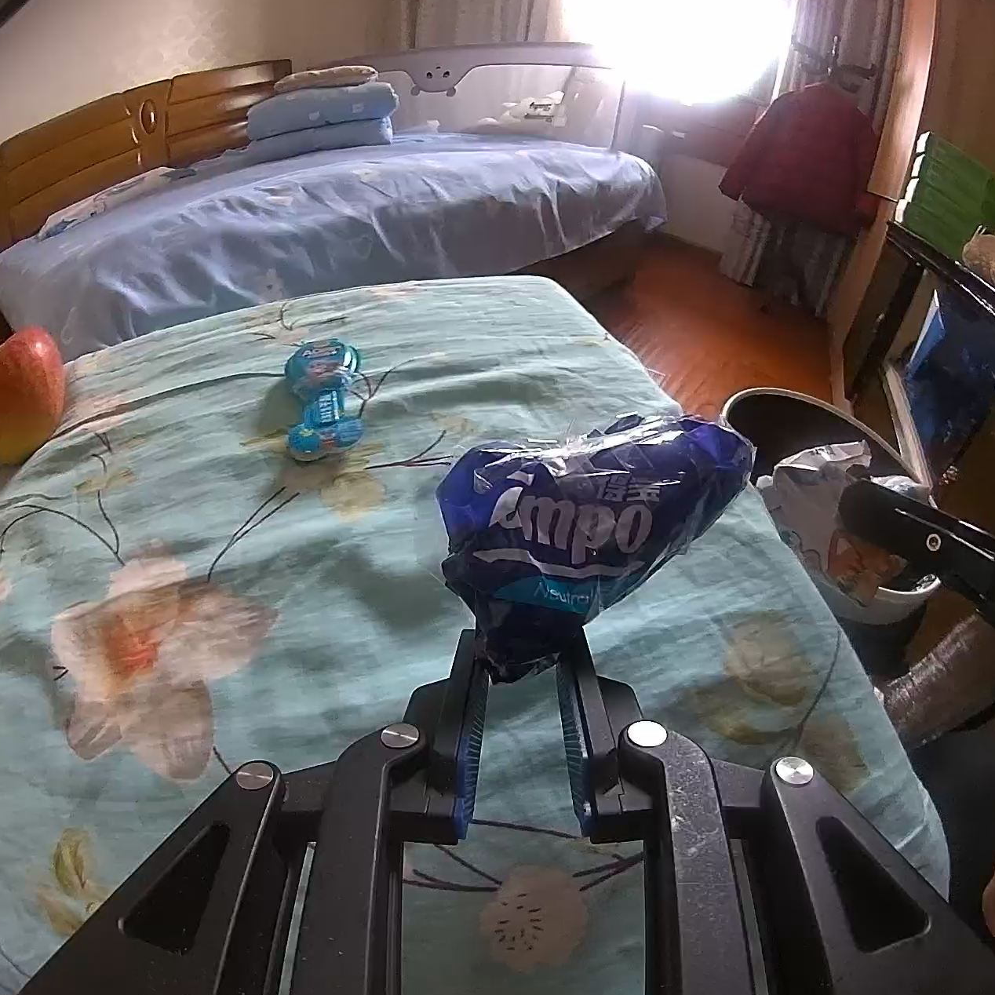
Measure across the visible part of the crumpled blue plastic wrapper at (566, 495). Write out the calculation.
Real span ≈ 4.2 cm
Edge pixels: (524, 446), (641, 584)
Apparent span = sqrt((641 - 524)^2 + (584 - 446)^2) = 181 px
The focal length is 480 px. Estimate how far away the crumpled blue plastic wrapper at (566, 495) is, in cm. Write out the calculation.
Distance = focal length * real span / apparent span = 480 * 4.2 / 181 = 11.1 cm
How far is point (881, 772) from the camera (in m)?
0.12
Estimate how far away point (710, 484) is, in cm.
12.1
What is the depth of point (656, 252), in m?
2.00
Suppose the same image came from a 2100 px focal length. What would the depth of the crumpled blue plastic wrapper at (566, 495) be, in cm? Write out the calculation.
Distance = focal length * real span / apparent span = 2100 * 4.2 / 181 = 48.7 cm
